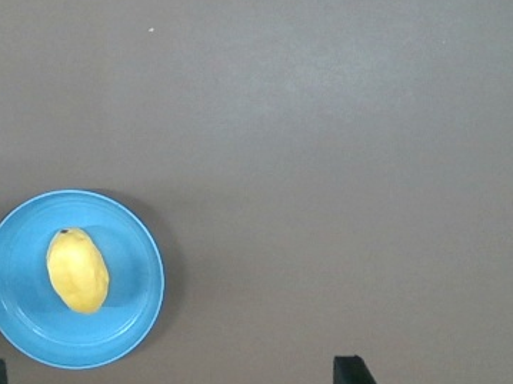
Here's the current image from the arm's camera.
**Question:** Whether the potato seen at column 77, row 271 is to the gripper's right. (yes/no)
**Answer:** no

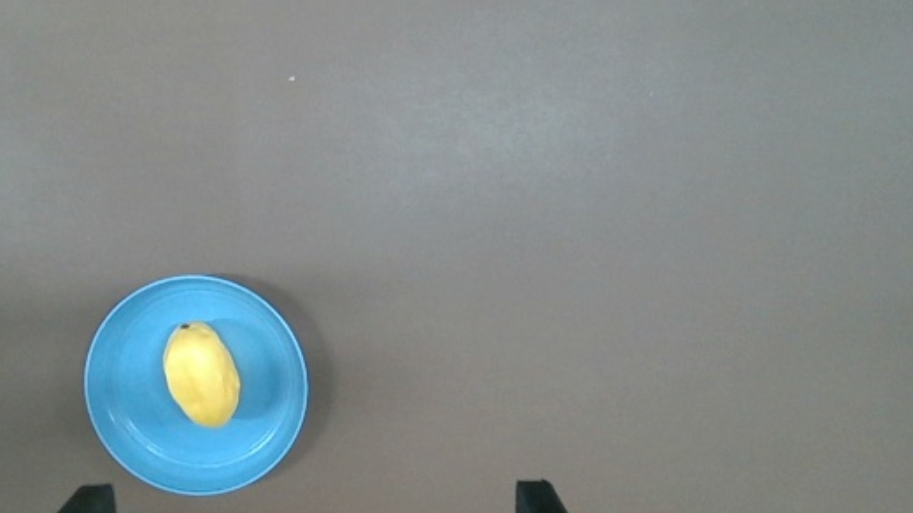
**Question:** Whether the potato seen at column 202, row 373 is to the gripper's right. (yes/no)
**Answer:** no

